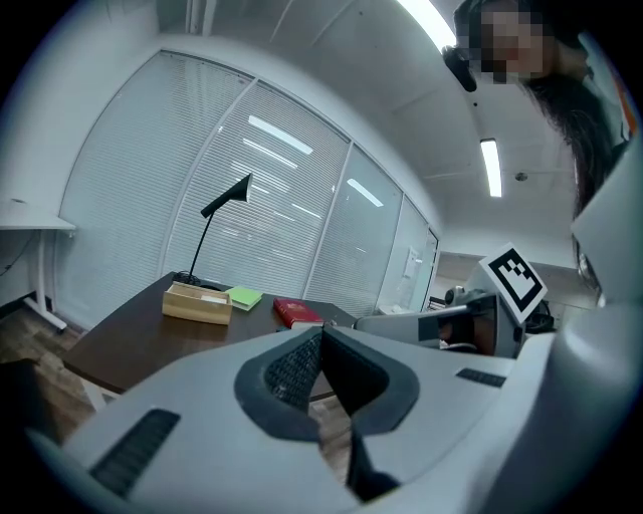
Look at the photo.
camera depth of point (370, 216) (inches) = 64.5
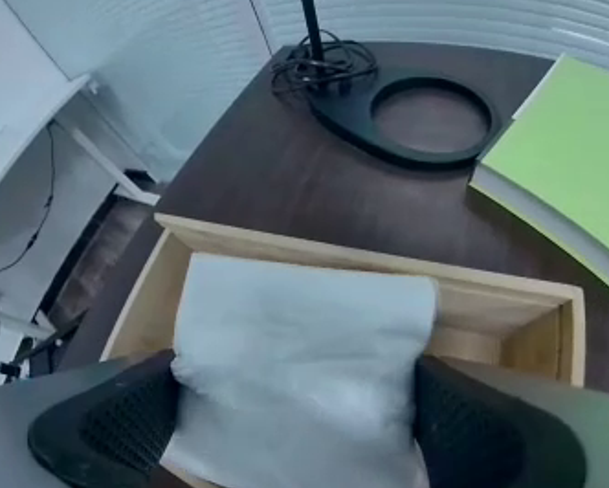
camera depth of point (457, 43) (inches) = 14.8
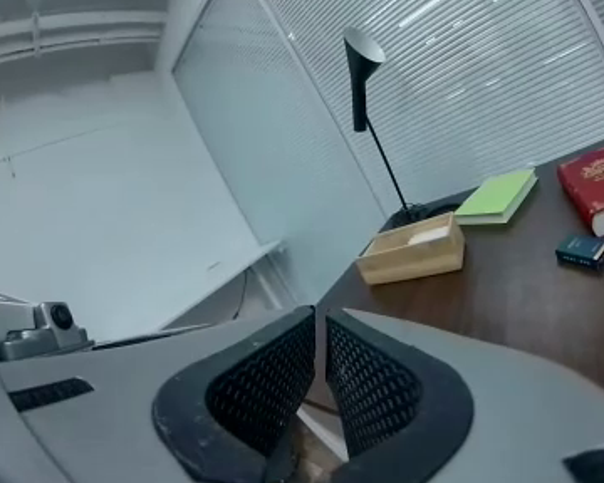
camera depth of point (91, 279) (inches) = 53.2
